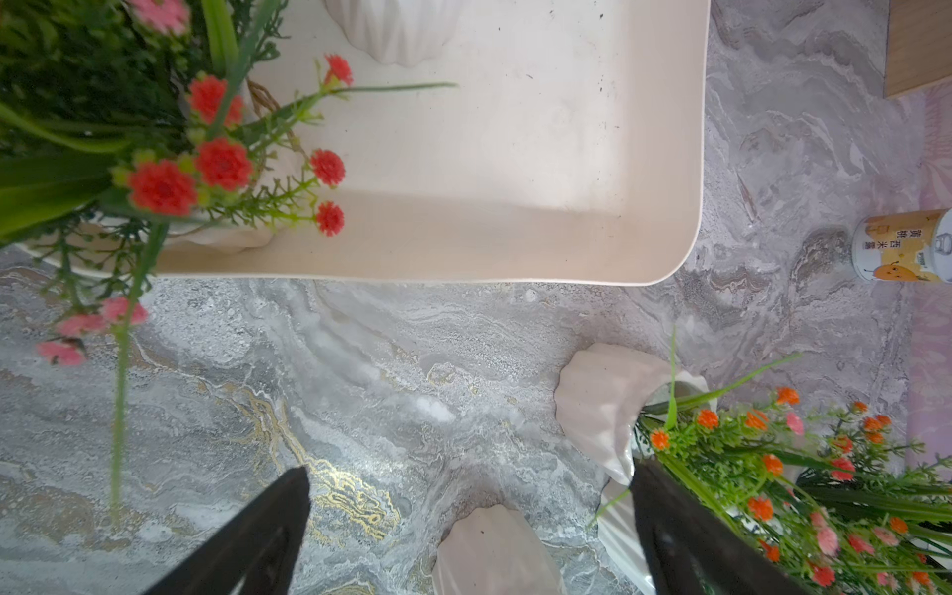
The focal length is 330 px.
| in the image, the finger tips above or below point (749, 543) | Above. |
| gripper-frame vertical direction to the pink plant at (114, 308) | Up. |
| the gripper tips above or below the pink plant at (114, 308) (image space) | Below. |
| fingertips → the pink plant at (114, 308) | 0.11 m. |
